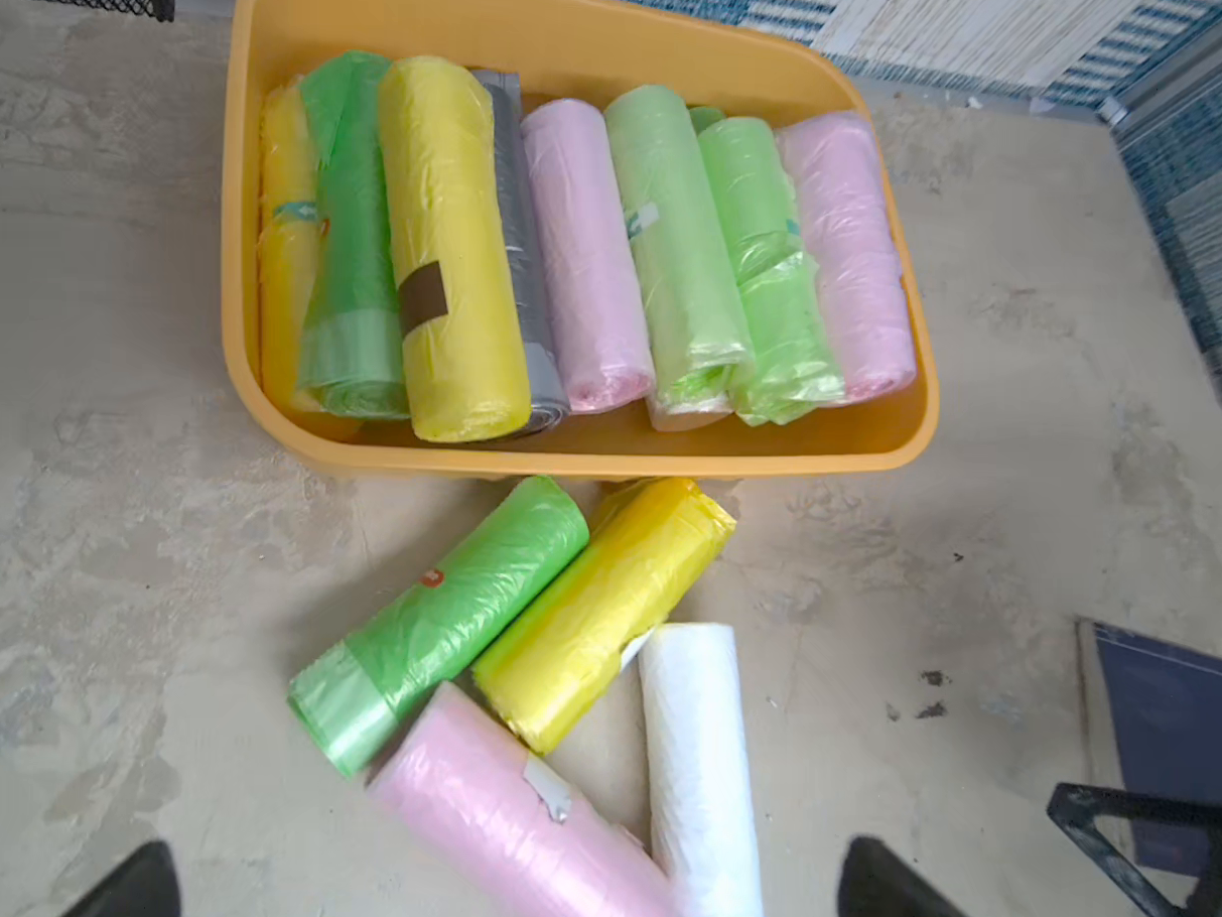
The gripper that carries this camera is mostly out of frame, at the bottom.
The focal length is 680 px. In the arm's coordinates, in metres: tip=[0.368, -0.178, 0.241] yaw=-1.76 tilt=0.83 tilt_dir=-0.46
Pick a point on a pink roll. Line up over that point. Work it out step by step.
Pink roll: at (460, 784)
Where the gripper would land: (383, 776)
Offset right in the image ≈ 0.029 m
Offset up in the image ≈ -0.003 m
Image right, in the arm's axes = (cos(yaw), sin(yaw)) = (cos(-1.76), sin(-1.76)) = (-0.188, -0.982)
Image up, in the arm's axes = (-sin(yaw), cos(yaw)) = (0.982, -0.188)
Move = offset right * image right + offset up * image up = 0.029 * (-0.188, -0.982) + (-0.003) * (0.982, -0.188) = (-0.008, -0.028) m
New position = tip + move = (0.368, -0.178) + (-0.008, -0.028) = (0.360, -0.206) m
Distance to move = sqrt((-0.008)^2 + (-0.028)^2) = 0.029 m
Lined up before the move (within 0.02 m)? 0.029 >= 0.02, so no
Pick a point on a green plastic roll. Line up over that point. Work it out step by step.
Green plastic roll: at (367, 683)
Where the gripper would land: (383, 776)
Offset right in the image ≈ -0.007 m
Offset up in the image ≈ 0.033 m
Image right, in the arm's axes = (cos(yaw), sin(yaw)) = (cos(-1.76), sin(-1.76)) = (-0.188, -0.982)
Image up, in the arm's axes = (-sin(yaw), cos(yaw)) = (0.982, -0.188)
Move = offset right * image right + offset up * image up = -0.007 * (-0.188, -0.982) + 0.033 * (0.982, -0.188) = (0.034, 0.001) m
New position = tip + move = (0.368, -0.178) + (0.034, 0.001) = (0.402, -0.177) m
Distance to move = sqrt(0.034^2 + 0.001^2) = 0.034 m
Lined up before the move (within 0.02 m)? 0.034 >= 0.02, so no
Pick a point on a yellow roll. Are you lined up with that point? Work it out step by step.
Yellow roll: at (541, 674)
Where the gripper would land: (383, 776)
Offset right in the image ≈ 0.064 m
Offset up in the image ≈ 0.037 m
Image right, in the arm's axes = (cos(yaw), sin(yaw)) = (cos(-1.76), sin(-1.76)) = (-0.188, -0.982)
Image up, in the arm's axes = (-sin(yaw), cos(yaw)) = (0.982, -0.188)
Move = offset right * image right + offset up * image up = 0.064 * (-0.188, -0.982) + 0.037 * (0.982, -0.188) = (0.024, -0.070) m
New position = tip + move = (0.368, -0.178) + (0.024, -0.070) = (0.392, -0.248) m
Distance to move = sqrt(0.024^2 + (-0.070)^2) = 0.074 m
Lined up (within 0.02 m)? 0.074 >= 0.02, so no
